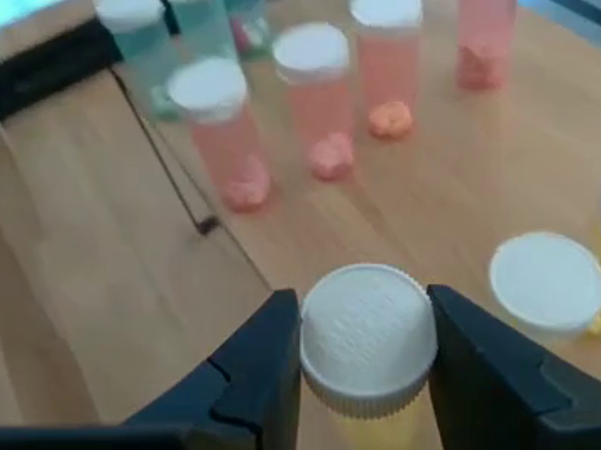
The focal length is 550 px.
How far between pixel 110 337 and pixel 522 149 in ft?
0.949

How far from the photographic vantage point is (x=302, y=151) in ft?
0.822

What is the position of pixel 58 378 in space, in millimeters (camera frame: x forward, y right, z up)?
(366, -160, -101)

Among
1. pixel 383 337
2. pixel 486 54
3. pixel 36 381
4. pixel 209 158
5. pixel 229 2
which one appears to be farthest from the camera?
pixel 36 381

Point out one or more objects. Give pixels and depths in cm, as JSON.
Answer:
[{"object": "yellow bottle", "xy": [369, 408], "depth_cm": 9.2}]

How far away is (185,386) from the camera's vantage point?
68 mm

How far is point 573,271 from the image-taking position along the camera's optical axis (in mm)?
127

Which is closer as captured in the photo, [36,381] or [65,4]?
[36,381]

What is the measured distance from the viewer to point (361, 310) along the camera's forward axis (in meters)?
0.098

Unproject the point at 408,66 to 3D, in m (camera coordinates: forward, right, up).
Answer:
(0.220, 0.044, 0.064)

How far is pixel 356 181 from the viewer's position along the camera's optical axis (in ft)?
0.771

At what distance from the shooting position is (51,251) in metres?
0.432

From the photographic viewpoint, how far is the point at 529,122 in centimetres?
23.9

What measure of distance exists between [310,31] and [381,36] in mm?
27

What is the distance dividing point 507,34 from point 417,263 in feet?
0.365

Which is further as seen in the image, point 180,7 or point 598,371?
point 180,7

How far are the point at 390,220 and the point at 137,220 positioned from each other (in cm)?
27.2

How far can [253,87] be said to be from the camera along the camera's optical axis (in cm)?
28.3
